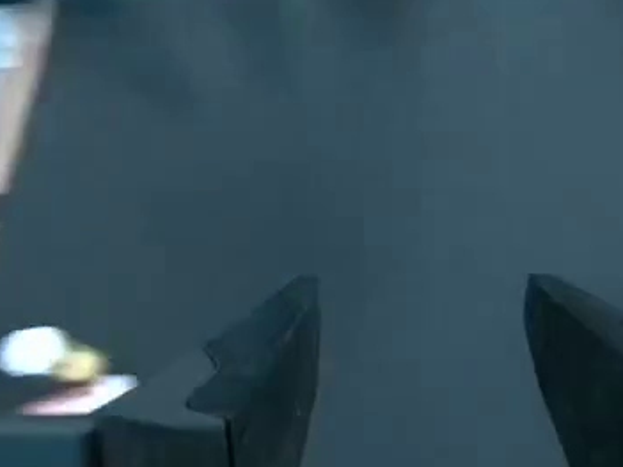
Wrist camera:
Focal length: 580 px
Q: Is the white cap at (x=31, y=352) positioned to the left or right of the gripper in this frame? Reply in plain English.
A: The white cap at (x=31, y=352)? left.
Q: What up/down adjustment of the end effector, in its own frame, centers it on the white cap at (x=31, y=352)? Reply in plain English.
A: You'd move 0.16 metres down.
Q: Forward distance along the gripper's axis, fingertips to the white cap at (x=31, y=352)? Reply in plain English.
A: Around 0.20 metres to go.
